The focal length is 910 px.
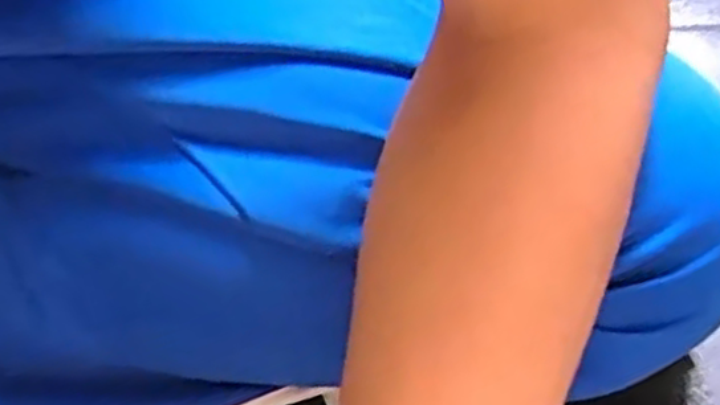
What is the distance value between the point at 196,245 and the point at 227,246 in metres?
0.013

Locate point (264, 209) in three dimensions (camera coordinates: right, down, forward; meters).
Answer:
(-0.032, 0.003, 0.327)

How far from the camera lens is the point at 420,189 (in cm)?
26.2

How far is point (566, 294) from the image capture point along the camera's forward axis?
0.246 m

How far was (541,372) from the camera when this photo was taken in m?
0.250

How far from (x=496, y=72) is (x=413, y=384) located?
0.089 metres

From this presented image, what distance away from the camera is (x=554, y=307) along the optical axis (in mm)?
244

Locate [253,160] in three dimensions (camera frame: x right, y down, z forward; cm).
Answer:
(-3.7, -1.5, 33.6)

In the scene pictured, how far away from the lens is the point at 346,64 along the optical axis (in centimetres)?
33.9

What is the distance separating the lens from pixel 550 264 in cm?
24.0

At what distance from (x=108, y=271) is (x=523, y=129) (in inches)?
7.36

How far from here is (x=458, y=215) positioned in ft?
0.816

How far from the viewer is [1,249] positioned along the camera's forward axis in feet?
1.291

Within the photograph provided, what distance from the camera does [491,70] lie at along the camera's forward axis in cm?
24.8

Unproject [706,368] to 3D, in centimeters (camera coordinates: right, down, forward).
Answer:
(15.6, 7.5, 38.9)
